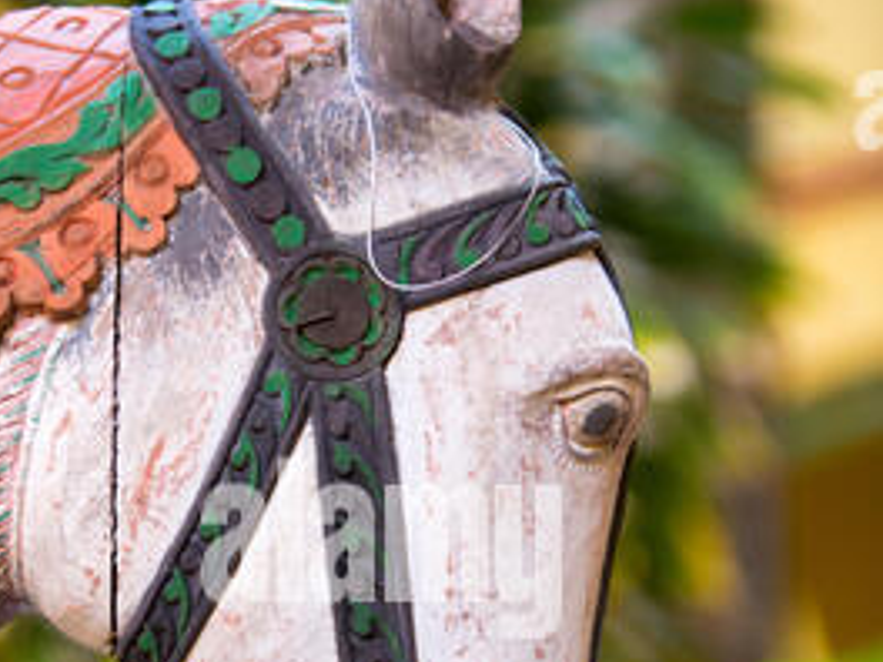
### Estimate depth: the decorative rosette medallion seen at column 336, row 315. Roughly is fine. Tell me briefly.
It's roughly 1.4 m from the lens.

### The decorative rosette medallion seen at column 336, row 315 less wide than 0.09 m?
yes

